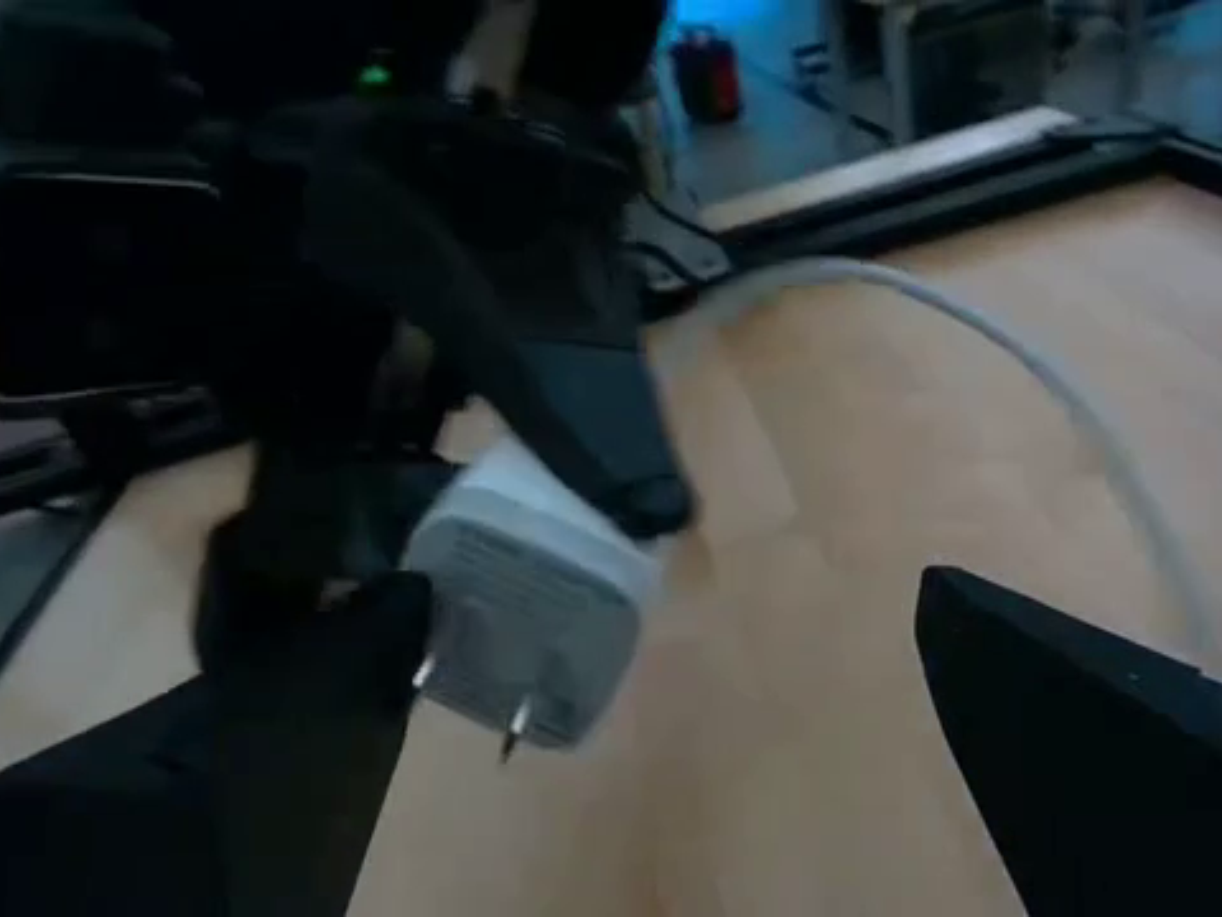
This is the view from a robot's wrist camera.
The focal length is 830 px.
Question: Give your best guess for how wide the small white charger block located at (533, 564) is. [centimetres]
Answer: I'd say 3.2 cm.

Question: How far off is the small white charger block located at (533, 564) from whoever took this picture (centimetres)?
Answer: 10.1 cm or so.

